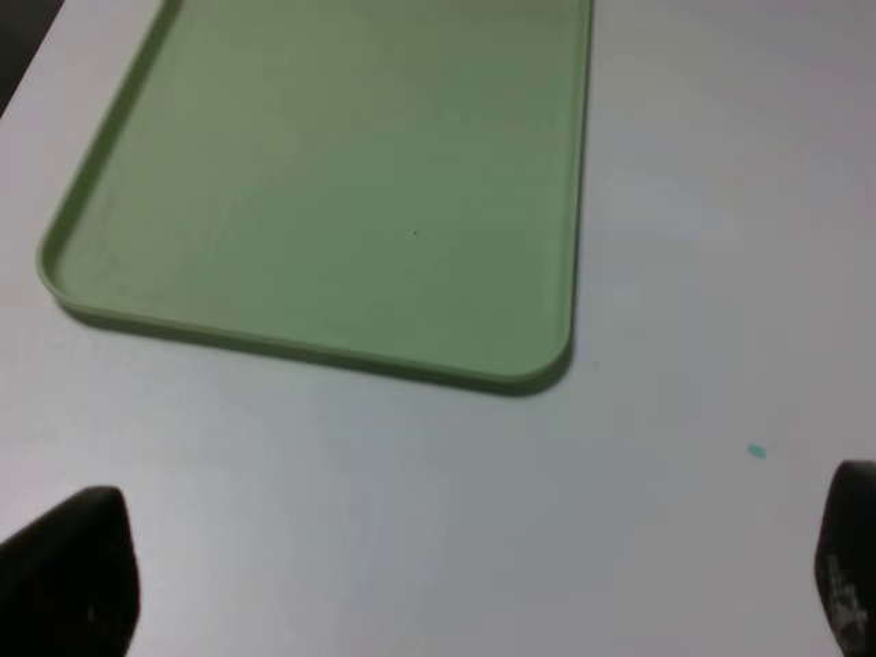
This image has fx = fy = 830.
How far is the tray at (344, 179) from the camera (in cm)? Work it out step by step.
True size ≈ 27.1 cm
Edges: (81, 166), (579, 198)
Apparent size = √((579 - 81)² + (198 - 166)²) = 499 px
Depth = focal length × true size / apparent size = 830 × 27.1 / 499 = 45.1 cm
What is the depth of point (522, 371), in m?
0.406
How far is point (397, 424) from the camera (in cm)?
38.8
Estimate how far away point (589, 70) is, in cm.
53.9
